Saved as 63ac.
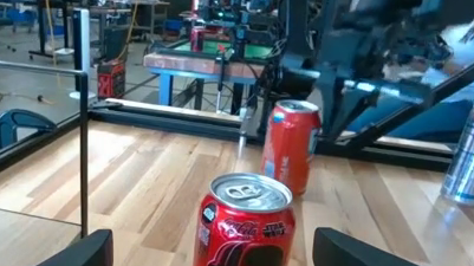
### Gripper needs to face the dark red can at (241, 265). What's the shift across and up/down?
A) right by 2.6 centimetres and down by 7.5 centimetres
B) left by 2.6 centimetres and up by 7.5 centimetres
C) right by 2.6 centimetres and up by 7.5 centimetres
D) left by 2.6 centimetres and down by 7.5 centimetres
A) right by 2.6 centimetres and down by 7.5 centimetres

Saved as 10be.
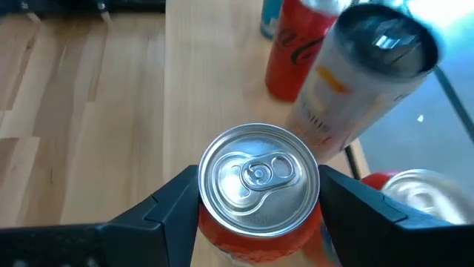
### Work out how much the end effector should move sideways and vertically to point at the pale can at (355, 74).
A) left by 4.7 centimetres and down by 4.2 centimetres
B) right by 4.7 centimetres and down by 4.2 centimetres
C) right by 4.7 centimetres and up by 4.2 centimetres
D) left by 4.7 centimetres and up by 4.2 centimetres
C) right by 4.7 centimetres and up by 4.2 centimetres

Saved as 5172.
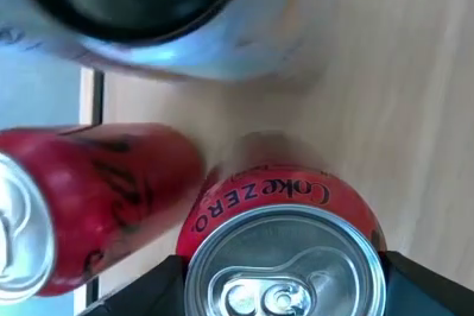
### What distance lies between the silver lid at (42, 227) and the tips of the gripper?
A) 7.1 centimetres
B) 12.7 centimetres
A) 7.1 centimetres

